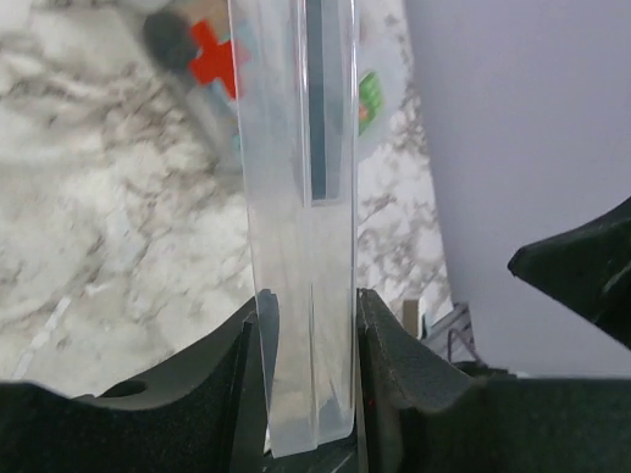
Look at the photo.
Input: Distance of point (169, 362) from camera < 7 cm? Yes or no?
Output: no
Input: From where the camera is, is point (150, 124) the more distant one compared to point (461, 149)? Yes or no?
Output: no
Input: Calculate the distance from point (231, 252) to point (609, 51). Round it.
Output: ~63 cm
Input: Measure point (150, 124) to point (259, 384), straight line. Round it.
Output: Somewhere around 31 cm.
Input: what depth is point (231, 252) at
Round it.
Output: Point (231, 252) sits about 42 cm away.
